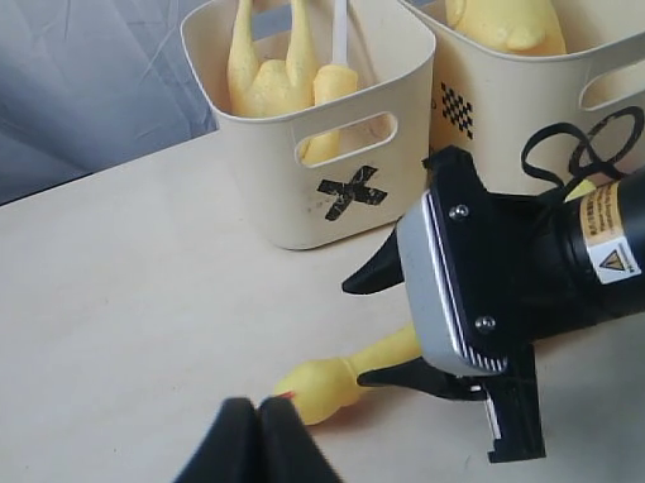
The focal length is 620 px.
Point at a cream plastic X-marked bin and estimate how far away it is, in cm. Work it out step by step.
Position in the image: (302, 207)
Edge pixels: (218, 124), (428, 124)
Size in pixels = 428 - 218 = 210 px
Actual size ~ 16.2 cm
Depth = focal length * actual size / size in pixels = 620 * 16.2 / 210 = 47.8 cm
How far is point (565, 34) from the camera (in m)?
0.581
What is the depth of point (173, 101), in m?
0.833
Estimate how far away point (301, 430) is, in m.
0.100
